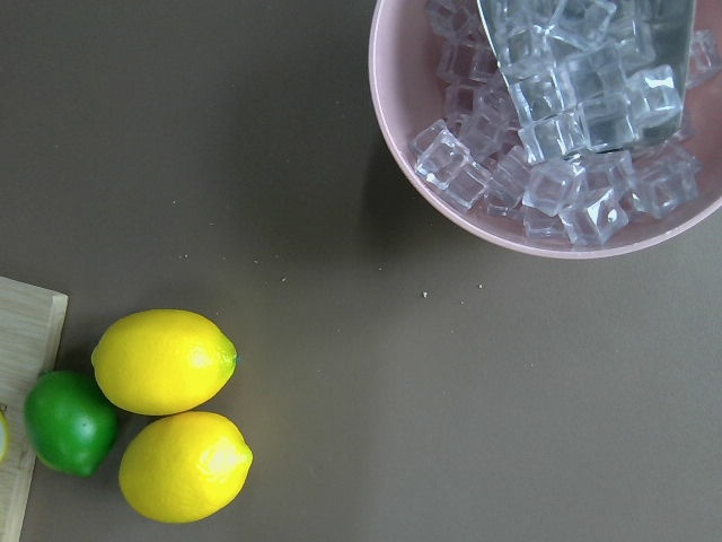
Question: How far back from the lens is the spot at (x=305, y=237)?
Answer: That's 36.2 centimeters.

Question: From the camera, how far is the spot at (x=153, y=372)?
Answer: About 31.3 centimeters.

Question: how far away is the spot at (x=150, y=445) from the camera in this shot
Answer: That's 31.9 centimeters.

